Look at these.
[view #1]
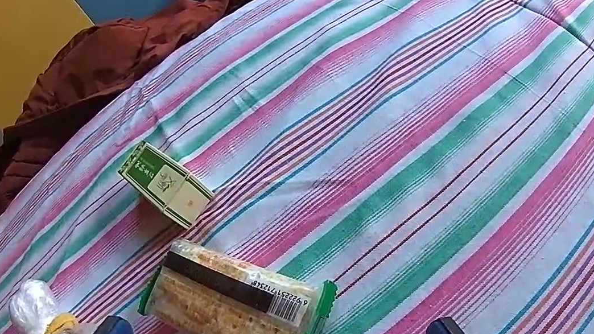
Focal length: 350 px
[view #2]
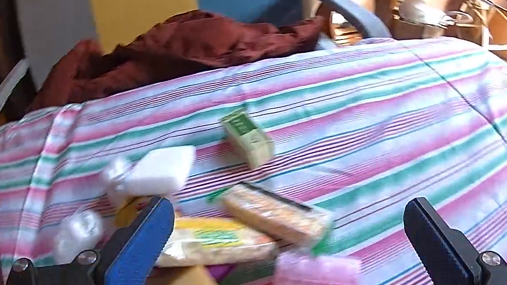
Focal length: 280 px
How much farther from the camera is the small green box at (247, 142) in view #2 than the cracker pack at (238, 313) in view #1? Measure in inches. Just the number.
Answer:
4.9
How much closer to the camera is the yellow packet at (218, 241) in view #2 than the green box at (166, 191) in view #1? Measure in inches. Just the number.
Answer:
1.1
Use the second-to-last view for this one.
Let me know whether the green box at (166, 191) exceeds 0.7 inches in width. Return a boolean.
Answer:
true
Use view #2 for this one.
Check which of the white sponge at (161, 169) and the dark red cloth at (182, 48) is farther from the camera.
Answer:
dark red cloth
